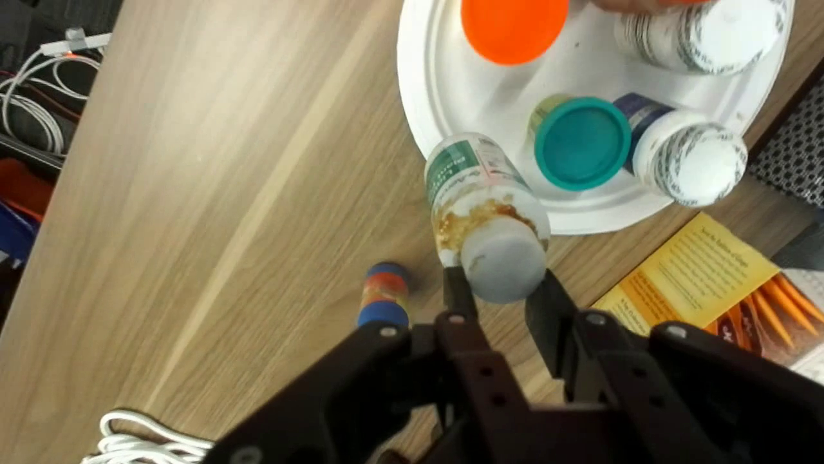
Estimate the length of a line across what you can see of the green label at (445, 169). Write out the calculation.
True size ≈ 2.6 cm
Opposite edges: (427, 186), (472, 147)
Size in the image = √((472 - 427)² + (186 - 147)²) = 60 px
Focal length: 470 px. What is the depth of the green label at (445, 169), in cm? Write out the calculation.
Distance from the camera = focal length · true size / size in the image = 470 · 2.6 / 60 = 20.4 cm
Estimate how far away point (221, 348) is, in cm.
39.3
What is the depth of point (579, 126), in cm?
25.7
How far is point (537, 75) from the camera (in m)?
0.292
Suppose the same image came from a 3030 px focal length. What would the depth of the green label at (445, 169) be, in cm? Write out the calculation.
Distance from the camera = focal length · true size / size in the image = 3030 · 2.6 / 60 = 131.3 cm
